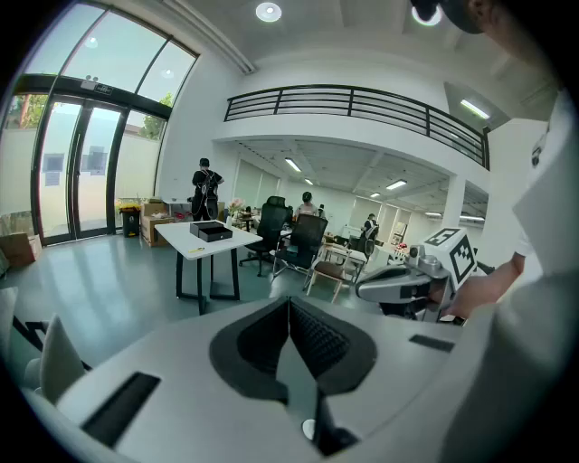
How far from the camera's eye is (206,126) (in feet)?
8.749

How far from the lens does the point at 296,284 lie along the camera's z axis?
1953 mm

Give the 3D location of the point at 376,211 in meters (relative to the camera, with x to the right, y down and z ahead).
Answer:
(3.478, -0.728, 4.854)

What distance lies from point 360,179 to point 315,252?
3638mm

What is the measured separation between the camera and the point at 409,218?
180.17 inches

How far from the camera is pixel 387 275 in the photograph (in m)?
0.197

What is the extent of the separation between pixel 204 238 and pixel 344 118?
2.777 metres

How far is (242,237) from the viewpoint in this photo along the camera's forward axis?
3.825 ft

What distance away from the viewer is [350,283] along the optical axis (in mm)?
2321

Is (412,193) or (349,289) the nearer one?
(349,289)

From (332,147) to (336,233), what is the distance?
127.33 inches

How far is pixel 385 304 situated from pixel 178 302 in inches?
66.26

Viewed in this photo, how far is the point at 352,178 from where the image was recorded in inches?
179.78

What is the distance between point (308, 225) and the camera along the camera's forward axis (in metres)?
2.062

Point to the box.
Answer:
(210, 232)

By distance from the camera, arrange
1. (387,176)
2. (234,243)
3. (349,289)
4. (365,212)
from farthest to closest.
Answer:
(365,212) > (387,176) > (349,289) > (234,243)

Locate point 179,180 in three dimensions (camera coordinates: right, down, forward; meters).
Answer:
(-2.535, -1.143, 2.584)

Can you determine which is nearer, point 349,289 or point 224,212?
point 349,289
